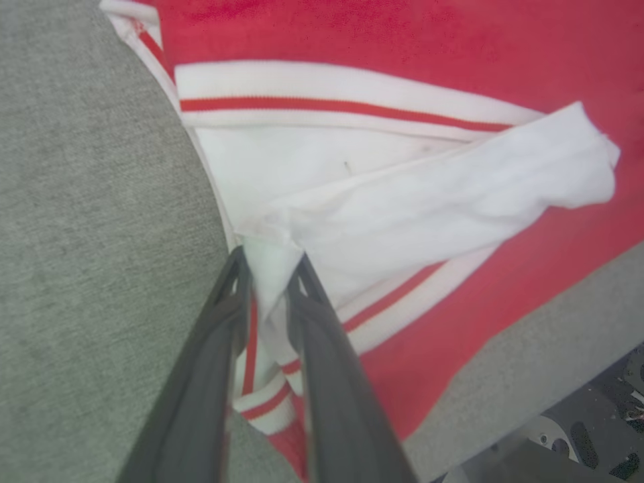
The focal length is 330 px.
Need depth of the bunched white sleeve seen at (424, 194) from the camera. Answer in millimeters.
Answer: About 118 mm from the camera.
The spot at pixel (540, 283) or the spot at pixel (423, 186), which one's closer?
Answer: The spot at pixel (423, 186), it seems.
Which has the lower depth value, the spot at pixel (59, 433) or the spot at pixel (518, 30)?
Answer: The spot at pixel (59, 433) is nearer the lens.
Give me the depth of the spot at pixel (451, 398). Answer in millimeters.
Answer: Roughly 143 mm from the viewpoint.
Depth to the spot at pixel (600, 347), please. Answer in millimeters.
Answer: About 168 mm.
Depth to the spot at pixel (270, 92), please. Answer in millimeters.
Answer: It's 112 mm away.
